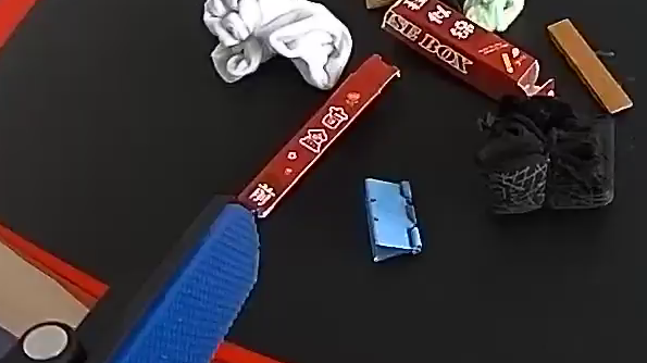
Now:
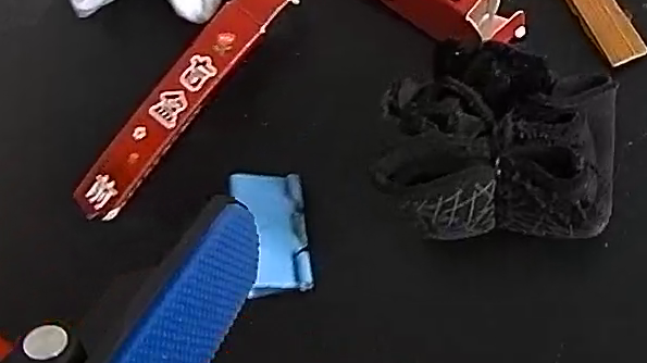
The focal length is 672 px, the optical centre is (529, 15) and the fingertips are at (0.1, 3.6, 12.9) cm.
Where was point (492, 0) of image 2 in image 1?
[533, 73]
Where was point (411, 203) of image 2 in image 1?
[498, 174]
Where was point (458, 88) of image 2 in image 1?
[519, 118]
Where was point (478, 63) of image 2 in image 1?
[529, 105]
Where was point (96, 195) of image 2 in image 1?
[258, 196]
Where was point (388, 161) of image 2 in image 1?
[485, 150]
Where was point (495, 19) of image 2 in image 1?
[535, 85]
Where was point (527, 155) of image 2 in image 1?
[565, 149]
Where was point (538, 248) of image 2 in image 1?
[567, 220]
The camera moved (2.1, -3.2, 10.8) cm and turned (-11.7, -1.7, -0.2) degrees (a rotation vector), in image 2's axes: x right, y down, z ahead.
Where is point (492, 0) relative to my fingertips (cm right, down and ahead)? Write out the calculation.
In image 1: (533, 73)
Lens distortion: small
Corrected for the turn = (533, 73) rotated by (11.7, 1.7, 0.2) degrees = (553, -65)
Disparity in y = -65 - 0 = -65 px
Pixels from centre = -65 - 15 = -80 px
Depth = (focal length * move down - pixels from centre * move ahead) / disparity = (672 * (-3.2) - (-80) * 10.8) / (-65) = (-2150.4 - (-864)) / (-65) = -1286.4 / (-65) = 19.8 cm
Right of the camera = (x - centre x) * depth / focal length = (492 - 529) * 19.8 / 672 = -1.1 cm
Down from the camera = (y - centre y) * depth / focal length = (0 - 15) * 19.8 / 672 = -0.4 cm
Offset = (right, down, depth) - fingertips = (-1.1, -0.4, 19.8) - (0.1, 3.6, 12.9) = (-1.2, -4.0, 6.9) cm
Is that point where the fingertips would close? no
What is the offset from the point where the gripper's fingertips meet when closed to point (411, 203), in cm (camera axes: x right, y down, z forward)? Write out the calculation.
In image 1: (498, 174)
Lens distortion: small
Corrected for the turn = (498, 174) rotated by (11.7, 1.7, 0.2) degrees = (518, 34)
Disparity in y = 34 - 203 = -169 px
Pixels from centre = 34 - 15 = 19 px
Depth = (focal length * move down - pixels from centre * move ahead) / disparity = (672 * (-3.2) - 19 * 10.8) / (-169) = (-2150.4 - 205.2) / (-169) = -2355.6 / (-169) = 13.9 cm
Right of the camera ≈ -2.5 cm
Down from the camera ≈ 4.1 cm
Offset = (right, down, depth) - fingertips = (-2.5, 4.1, 13.9) - (0.1, 3.6, 12.9) = (-2.6, 0.5, 1.0) cm
Is that point where the fingertips would close? maybe
